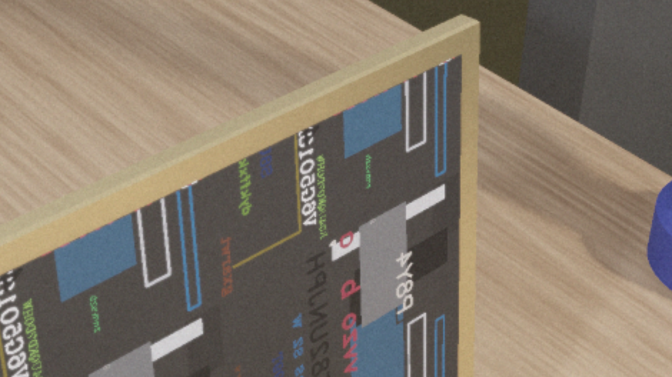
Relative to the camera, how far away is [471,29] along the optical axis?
1.617 ft

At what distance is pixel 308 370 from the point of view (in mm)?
495

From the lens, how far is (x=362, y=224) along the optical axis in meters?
0.488

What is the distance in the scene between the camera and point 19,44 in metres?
0.888

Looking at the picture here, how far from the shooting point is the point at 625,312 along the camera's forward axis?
714mm

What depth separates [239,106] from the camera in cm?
84.4

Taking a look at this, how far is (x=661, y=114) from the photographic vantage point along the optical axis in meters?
1.695
